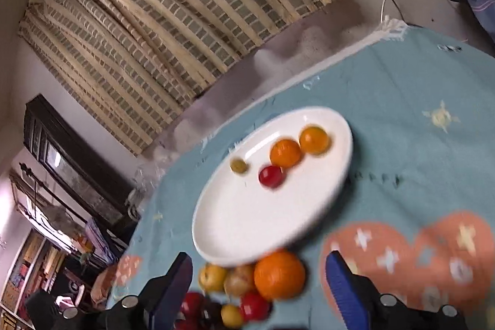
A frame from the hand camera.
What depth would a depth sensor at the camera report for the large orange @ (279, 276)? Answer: 0.183 m
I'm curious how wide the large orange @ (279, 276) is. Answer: 0.046 m
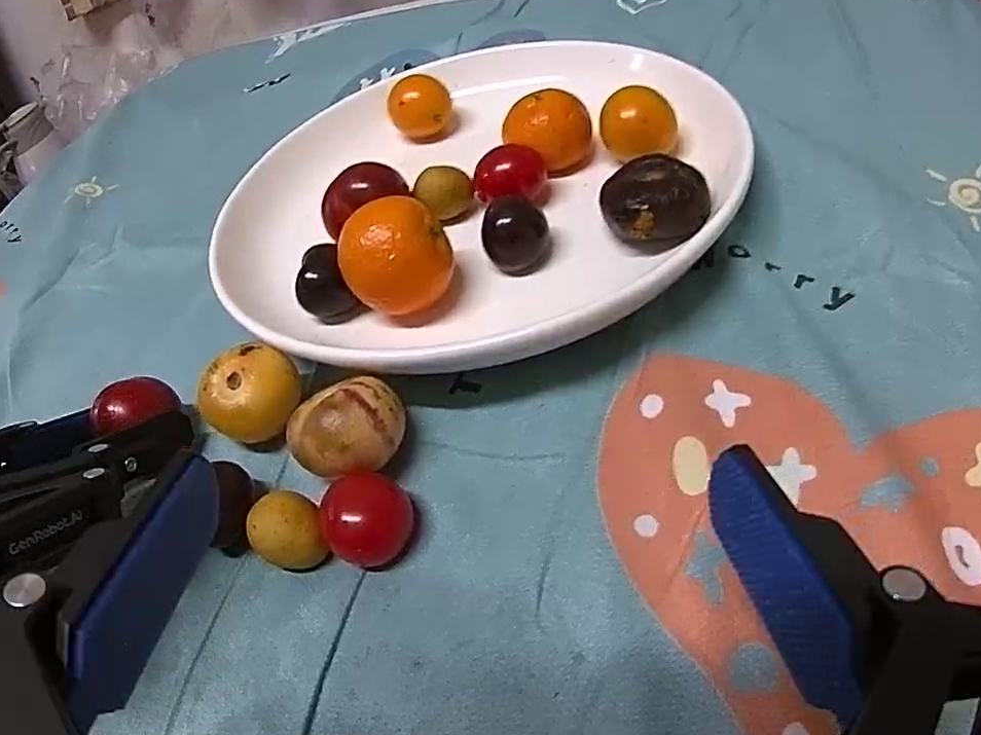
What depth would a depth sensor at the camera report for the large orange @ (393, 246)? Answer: 0.230 m
